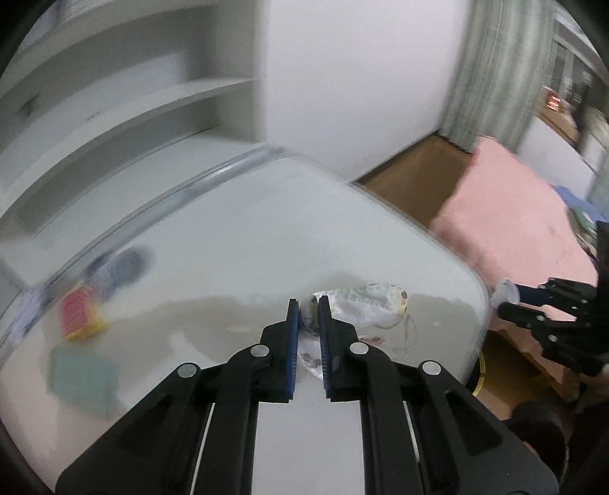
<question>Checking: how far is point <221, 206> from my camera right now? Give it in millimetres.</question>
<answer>Maybe 278 mm.</answer>
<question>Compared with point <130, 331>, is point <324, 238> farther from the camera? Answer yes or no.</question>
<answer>Yes.</answer>
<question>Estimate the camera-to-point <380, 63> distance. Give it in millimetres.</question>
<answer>I'd say 761 mm.</answer>
